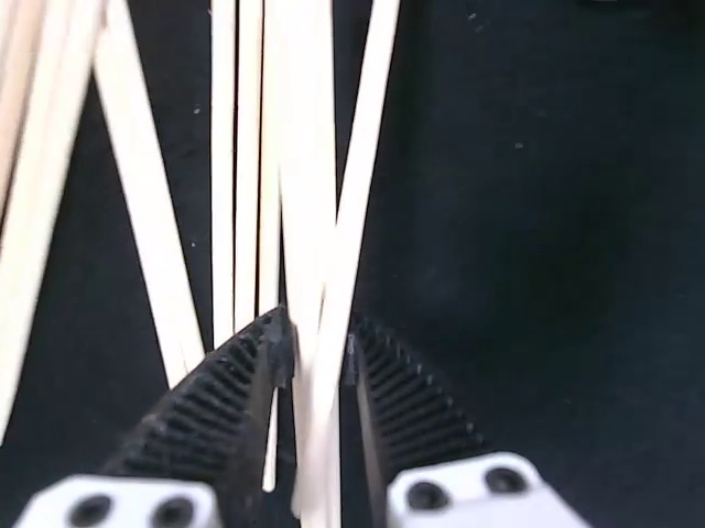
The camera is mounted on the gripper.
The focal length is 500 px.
Could you estimate how much farther the surface at 371,110 is from the camera than the surface at 514,486?
Answer: 5.7 cm
Where along the depth axis is the surface at 613,372, counting from the camera?
Answer: 16.7 cm
Please tell me the depth of the surface at 355,127 as seen from the camera.
Answer: 13.4 cm
Measure how much further back the surface at 517,356 is relative to the surface at 29,119.
Answer: 3.3 cm
